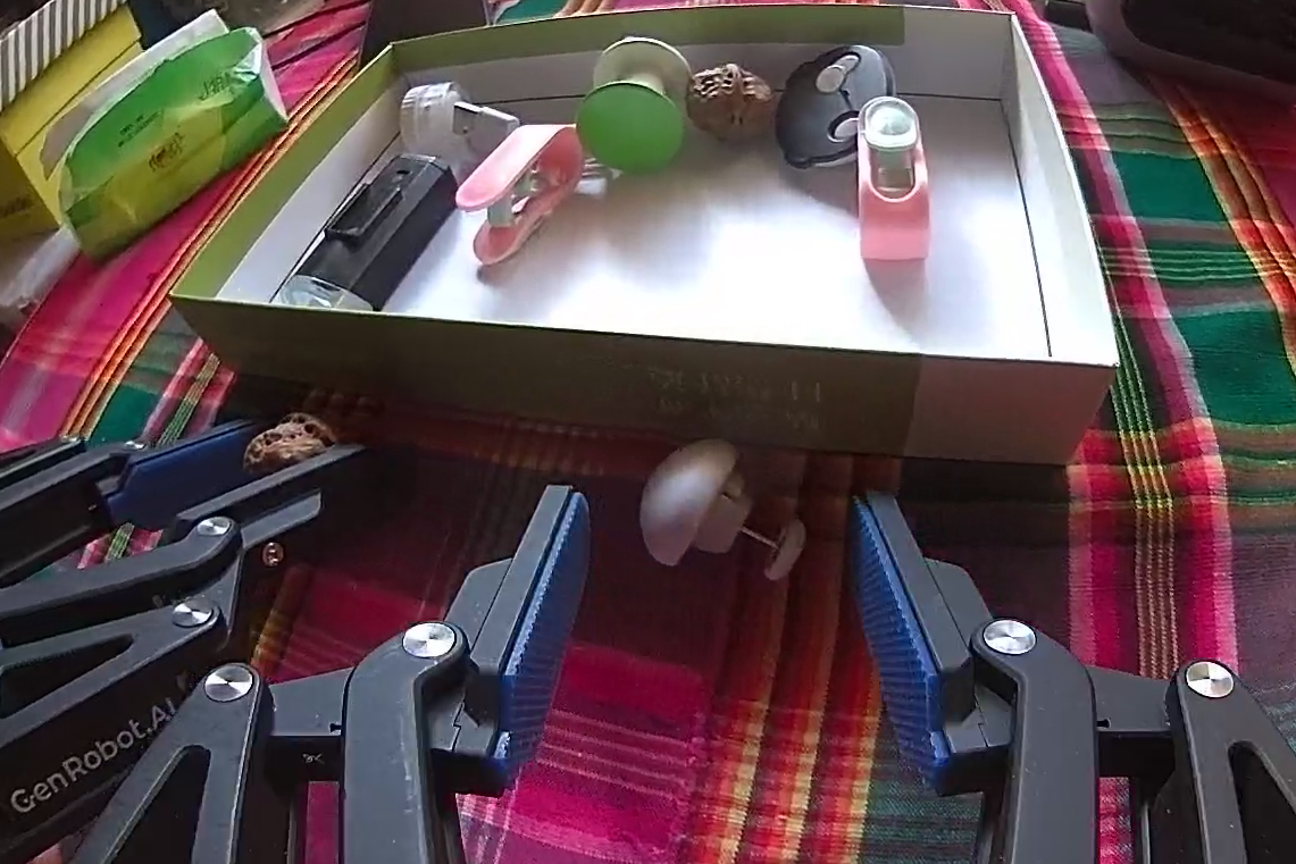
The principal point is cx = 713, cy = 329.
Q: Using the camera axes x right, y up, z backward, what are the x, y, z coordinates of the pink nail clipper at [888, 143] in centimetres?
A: (4.6, 4.8, -17.4)
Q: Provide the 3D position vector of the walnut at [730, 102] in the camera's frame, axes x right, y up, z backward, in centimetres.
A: (0.6, 6.8, -20.4)
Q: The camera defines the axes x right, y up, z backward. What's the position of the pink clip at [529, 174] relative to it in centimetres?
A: (-5.3, 4.5, -19.5)
